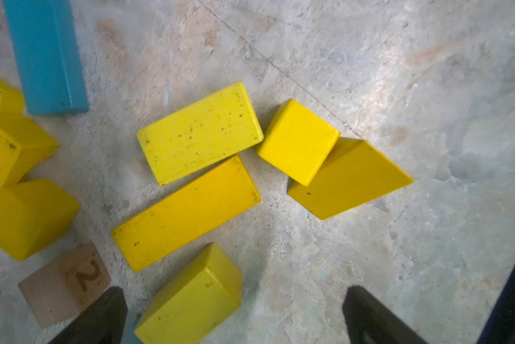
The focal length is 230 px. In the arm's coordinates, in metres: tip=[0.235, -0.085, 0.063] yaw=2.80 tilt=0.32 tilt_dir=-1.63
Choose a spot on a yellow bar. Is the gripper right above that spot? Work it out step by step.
Yellow bar: pixel (223, 193)
Going straight down, the gripper lands at: (242, 230)
Error right in the picture ≈ -0.011 m
Error up in the picture ≈ 0.027 m
Picture right, in the arm's axes = (cos(yaw), sin(yaw)) = (cos(2.80), sin(2.80)) = (-0.942, 0.335)
Picture up, in the arm's axes = (-sin(yaw), cos(yaw)) = (-0.335, -0.942)
Move = error right × picture right + error up × picture up = -0.011 × (-0.942, 0.335) + 0.027 × (-0.335, -0.942) = (0.001, -0.029) m
Target = tip + move = (0.235, -0.085) + (0.001, -0.029) = (0.236, -0.114) m
Distance to move = √(0.001² + (-0.029)²) = 0.029 m
Lined up (within 0.02 m)? 0.029 ≥ 0.02, so no
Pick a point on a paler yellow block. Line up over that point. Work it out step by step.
Paler yellow block: pixel (214, 129)
Going straight down, the gripper lands at: (242, 230)
Error right in the picture ≈ -0.013 m
Error up in the picture ≈ 0.061 m
Picture right, in the arm's axes = (cos(yaw), sin(yaw)) = (cos(2.80), sin(2.80)) = (-0.942, 0.335)
Picture up, in the arm's axes = (-sin(yaw), cos(yaw)) = (-0.335, -0.942)
Move = error right × picture right + error up × picture up = -0.013 × (-0.942, 0.335) + 0.061 × (-0.335, -0.942) = (-0.008, -0.062) m
Target = tip + move = (0.235, -0.085) + (-0.008, -0.062) = (0.227, -0.147) m
Distance to move = √((-0.008)² + (-0.062)²) = 0.063 m
Lined up before moving (within 0.02 m)? 0.063 ≥ 0.02, so no
